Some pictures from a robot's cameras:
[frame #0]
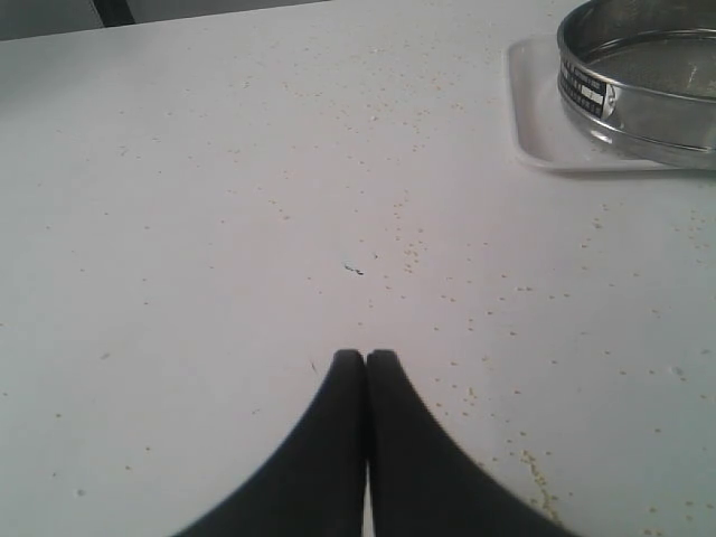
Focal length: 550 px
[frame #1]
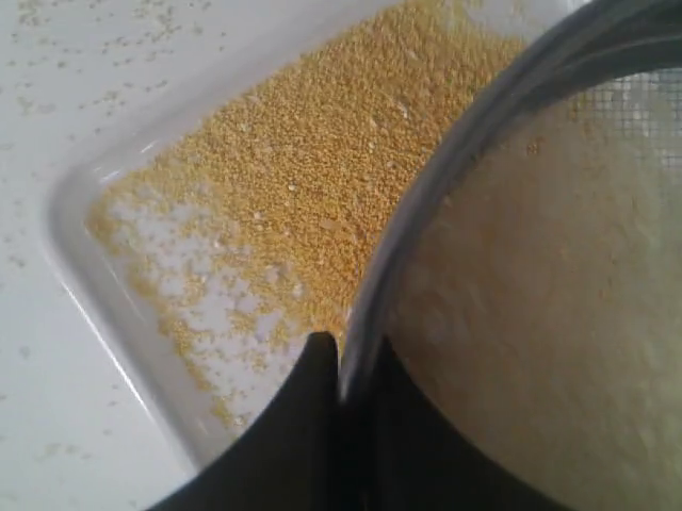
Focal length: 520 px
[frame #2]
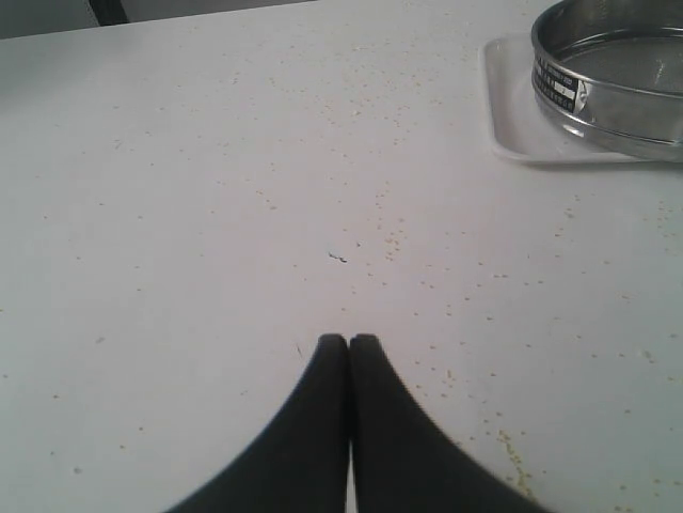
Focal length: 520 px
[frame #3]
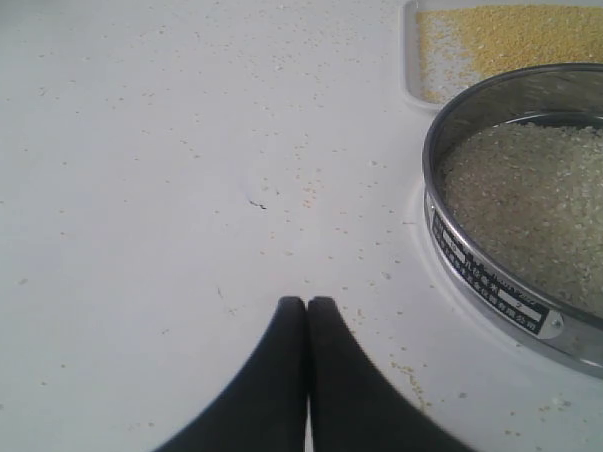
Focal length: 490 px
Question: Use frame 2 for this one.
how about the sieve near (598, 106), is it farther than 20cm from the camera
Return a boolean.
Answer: True

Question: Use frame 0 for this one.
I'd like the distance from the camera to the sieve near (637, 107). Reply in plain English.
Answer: Roughly 34.1cm.

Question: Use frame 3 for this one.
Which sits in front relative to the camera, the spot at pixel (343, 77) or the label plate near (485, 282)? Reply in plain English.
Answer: The label plate near (485, 282), by the look of it.

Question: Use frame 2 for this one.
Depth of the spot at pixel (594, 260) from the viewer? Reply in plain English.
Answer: Somewhere near 30.5cm.

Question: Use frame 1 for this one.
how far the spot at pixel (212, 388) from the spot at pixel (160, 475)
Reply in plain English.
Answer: Around 4.0cm, point to point.

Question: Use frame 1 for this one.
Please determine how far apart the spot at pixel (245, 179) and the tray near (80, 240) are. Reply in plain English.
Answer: About 7.0cm apart.

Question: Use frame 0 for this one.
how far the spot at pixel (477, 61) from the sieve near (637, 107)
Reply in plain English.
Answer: Roughly 19.2cm.

